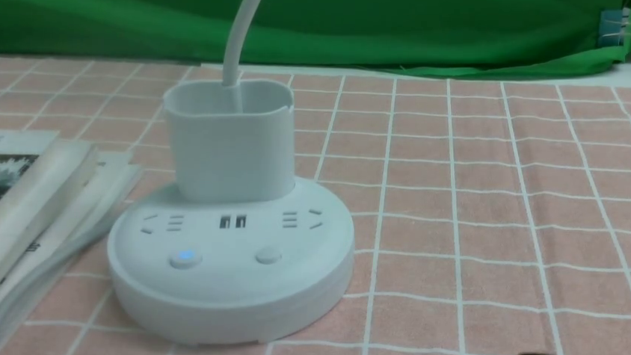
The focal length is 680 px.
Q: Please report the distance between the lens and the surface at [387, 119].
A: Approximately 0.551 meters
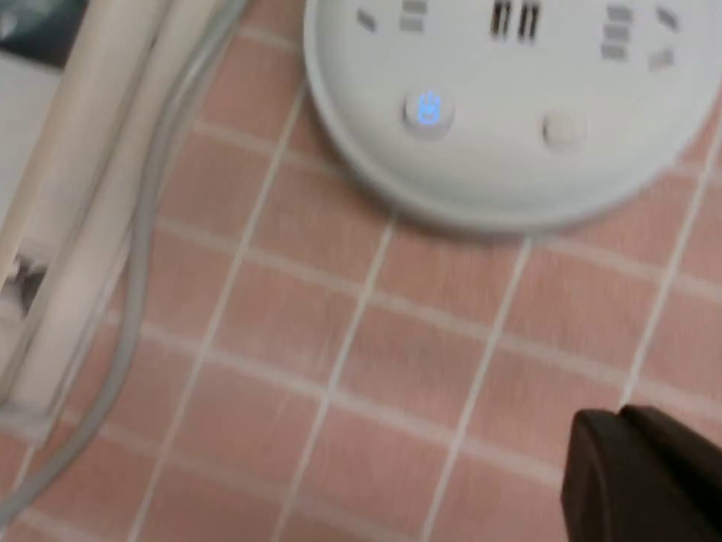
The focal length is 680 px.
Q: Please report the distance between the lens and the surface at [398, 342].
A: Approximately 0.241 meters
